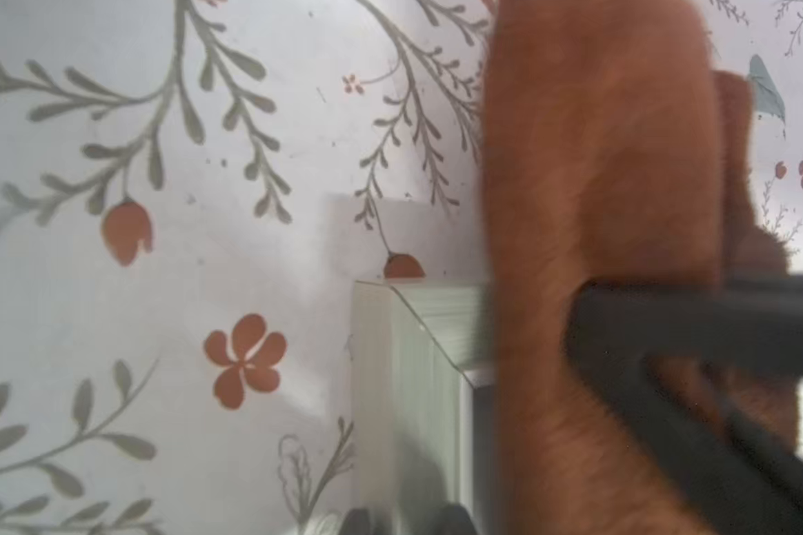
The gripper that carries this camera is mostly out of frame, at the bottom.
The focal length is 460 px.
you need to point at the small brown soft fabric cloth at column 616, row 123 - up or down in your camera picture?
Up
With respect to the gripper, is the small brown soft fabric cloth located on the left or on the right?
Right
